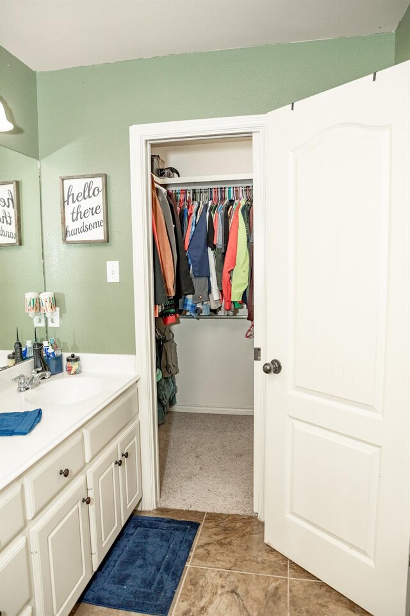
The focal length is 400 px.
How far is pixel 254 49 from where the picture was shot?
197 cm

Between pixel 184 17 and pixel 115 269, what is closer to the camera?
pixel 184 17

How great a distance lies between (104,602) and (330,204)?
6.16 feet

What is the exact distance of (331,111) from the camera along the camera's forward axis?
1580 millimetres

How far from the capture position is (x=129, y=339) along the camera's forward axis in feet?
7.31

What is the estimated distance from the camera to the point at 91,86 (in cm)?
213

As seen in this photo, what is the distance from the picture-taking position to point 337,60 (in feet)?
6.22

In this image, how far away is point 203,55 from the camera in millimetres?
2010

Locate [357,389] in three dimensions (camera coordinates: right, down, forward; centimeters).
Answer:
(60, 32, 158)

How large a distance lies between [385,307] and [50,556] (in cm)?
148

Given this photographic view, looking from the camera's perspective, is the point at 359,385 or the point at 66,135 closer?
the point at 359,385

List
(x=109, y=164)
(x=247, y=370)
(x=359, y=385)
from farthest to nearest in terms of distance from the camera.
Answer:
(x=247, y=370) → (x=109, y=164) → (x=359, y=385)

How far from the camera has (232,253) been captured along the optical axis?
296 centimetres

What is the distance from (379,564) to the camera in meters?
1.55

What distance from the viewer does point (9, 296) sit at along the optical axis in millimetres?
2057

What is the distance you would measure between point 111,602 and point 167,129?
7.17 feet

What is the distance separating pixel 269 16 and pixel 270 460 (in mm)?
2008

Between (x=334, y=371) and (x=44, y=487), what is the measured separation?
1.17m

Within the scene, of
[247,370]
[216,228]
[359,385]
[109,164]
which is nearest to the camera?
[359,385]

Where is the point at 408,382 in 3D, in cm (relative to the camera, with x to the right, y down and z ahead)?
(74, 27, 144)

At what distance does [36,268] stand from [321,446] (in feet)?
5.68

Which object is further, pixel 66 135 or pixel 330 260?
pixel 66 135

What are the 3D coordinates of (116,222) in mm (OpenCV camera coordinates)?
(-481, -463, 2170)
